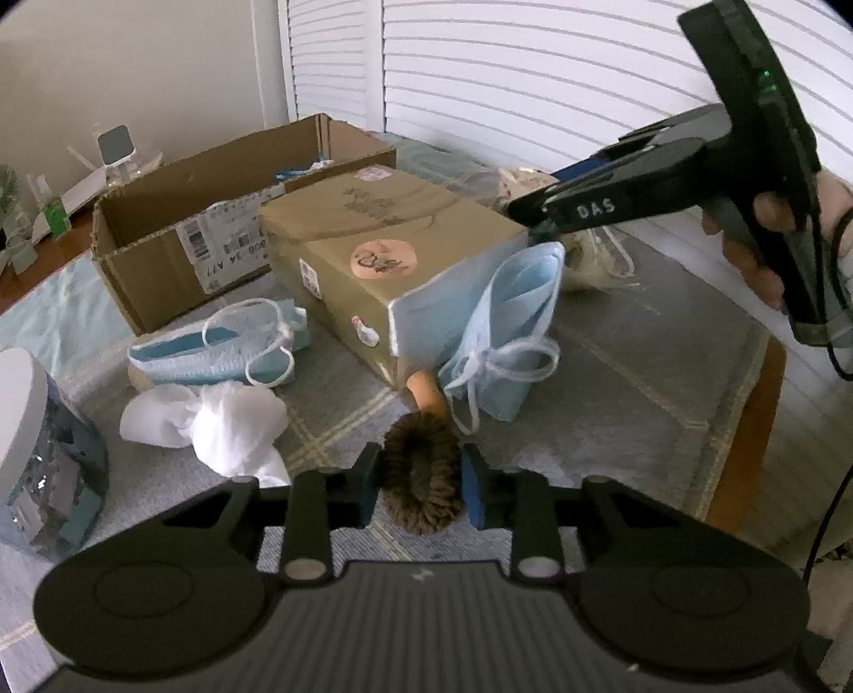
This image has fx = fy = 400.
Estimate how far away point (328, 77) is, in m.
0.616
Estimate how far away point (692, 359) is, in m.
0.210
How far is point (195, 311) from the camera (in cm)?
23.8
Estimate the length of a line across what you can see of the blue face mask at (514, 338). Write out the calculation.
Physical span: about 10.0 cm
Edge pixels: (462, 432), (564, 251)
Span in pixels = sqrt((564 - 462)^2 + (432 - 251)^2) = 208 px
